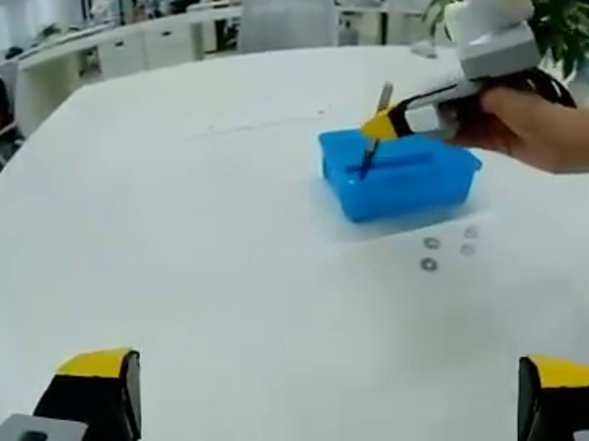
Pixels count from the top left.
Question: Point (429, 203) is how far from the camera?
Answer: 369 mm

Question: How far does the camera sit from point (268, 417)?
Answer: 214 mm

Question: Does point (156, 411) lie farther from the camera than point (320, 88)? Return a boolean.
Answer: false

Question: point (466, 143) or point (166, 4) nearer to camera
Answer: point (466, 143)

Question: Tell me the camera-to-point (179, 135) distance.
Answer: 556 mm

